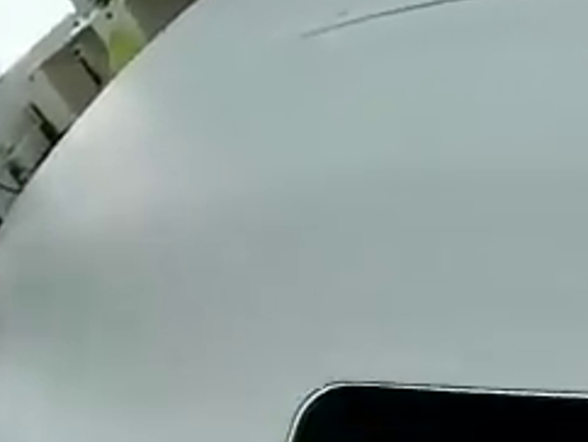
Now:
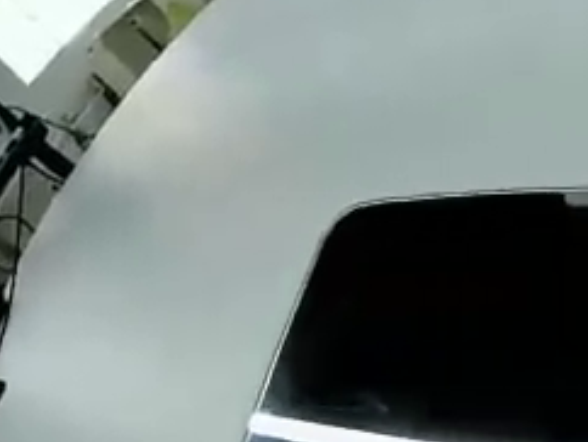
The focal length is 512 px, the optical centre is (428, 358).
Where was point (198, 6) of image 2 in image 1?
[140, 42]
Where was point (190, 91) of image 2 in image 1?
[122, 156]
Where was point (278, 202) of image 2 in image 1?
[226, 342]
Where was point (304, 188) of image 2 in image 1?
[259, 327]
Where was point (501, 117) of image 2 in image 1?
[506, 259]
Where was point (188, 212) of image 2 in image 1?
[119, 328]
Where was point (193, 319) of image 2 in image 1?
out of view
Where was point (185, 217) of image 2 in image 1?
[116, 335]
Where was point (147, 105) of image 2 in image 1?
[76, 164]
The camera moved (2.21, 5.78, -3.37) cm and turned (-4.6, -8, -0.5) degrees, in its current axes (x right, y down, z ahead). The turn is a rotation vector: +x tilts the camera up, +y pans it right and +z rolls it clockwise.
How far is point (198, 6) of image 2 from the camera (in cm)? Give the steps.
In image 1: (140, 42)
Lens distortion: too large to triangulate
Estimated depth ≈ 277.7 cm
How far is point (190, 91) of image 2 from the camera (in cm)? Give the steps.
In image 1: (122, 156)
Lens distortion: too large to triangulate
Estimated depth ≈ 44.1 cm
